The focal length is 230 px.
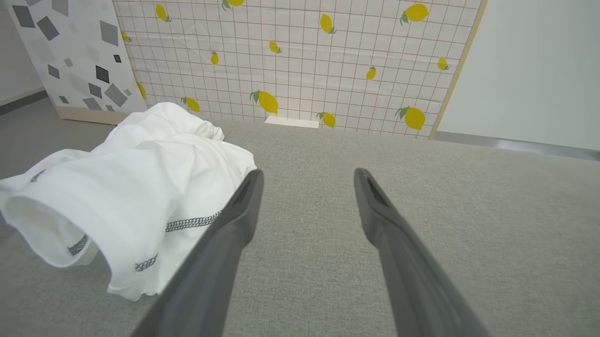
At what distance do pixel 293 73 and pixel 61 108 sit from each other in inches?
45.46

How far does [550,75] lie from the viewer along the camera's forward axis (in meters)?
0.870

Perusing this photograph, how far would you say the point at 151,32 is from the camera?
824 mm

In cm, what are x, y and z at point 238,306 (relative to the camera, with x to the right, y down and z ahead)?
(-4.7, 11.4, 17.7)

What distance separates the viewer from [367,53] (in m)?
0.771

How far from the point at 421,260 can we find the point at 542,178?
0.436 meters

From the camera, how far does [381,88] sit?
32.59 inches

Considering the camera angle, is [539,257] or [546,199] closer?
[539,257]

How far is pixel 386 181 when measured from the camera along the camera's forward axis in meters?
0.308

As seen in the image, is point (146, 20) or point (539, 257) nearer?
point (539, 257)

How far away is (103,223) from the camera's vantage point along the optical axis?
153mm

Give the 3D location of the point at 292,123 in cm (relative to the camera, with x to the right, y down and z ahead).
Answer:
(-2.5, -14.4, 91.0)

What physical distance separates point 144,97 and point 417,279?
1189 mm

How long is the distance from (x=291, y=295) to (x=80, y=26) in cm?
121.8

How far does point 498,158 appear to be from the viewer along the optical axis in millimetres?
379

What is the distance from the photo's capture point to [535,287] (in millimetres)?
194

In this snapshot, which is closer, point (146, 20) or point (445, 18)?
point (445, 18)
